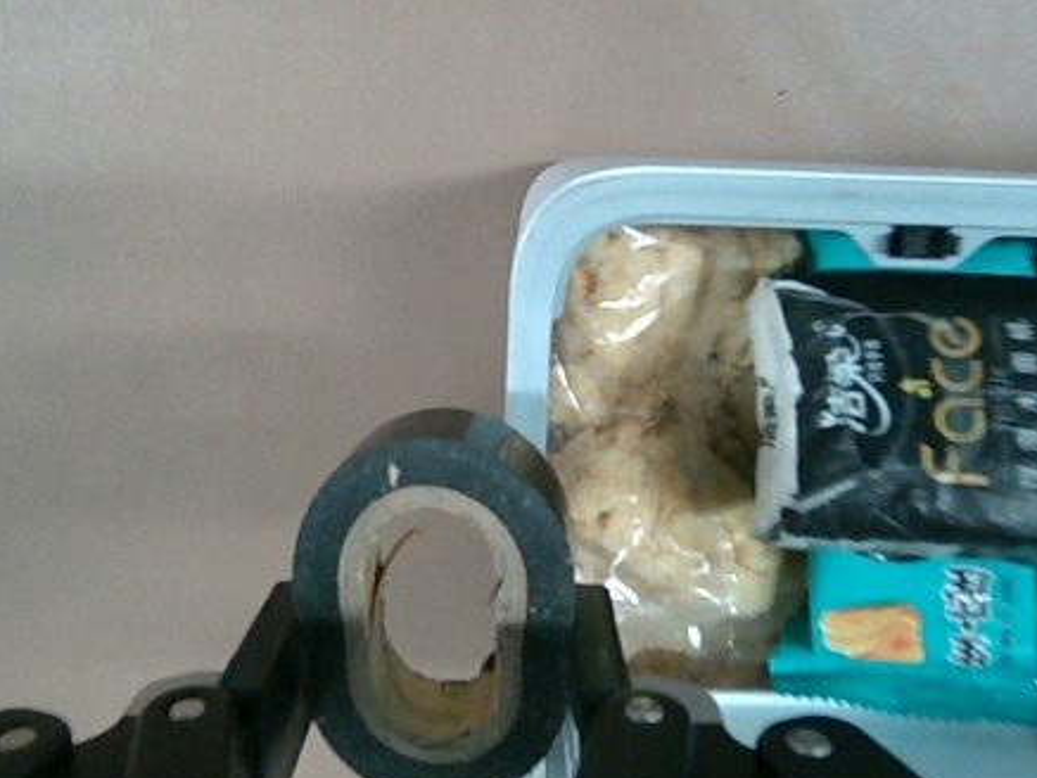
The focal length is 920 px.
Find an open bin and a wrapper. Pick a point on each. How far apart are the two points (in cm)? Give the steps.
Open bin: at (537, 259), depth ≈ 16.6 cm
Wrapper: at (964, 444), depth ≈ 16.2 cm
Offset in the image plane ≈ 8.3 cm
Depth offset = 16.6 - 16.2 = 0.4 cm
Distance = √(offset in the image plane² + depth offset²) = √(8.3² + 0.4²) = 8.3 cm
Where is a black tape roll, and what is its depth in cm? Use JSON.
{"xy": [435, 606], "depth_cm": 31.2}
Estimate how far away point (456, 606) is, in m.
0.312
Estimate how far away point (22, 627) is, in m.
0.319
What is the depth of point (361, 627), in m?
0.148
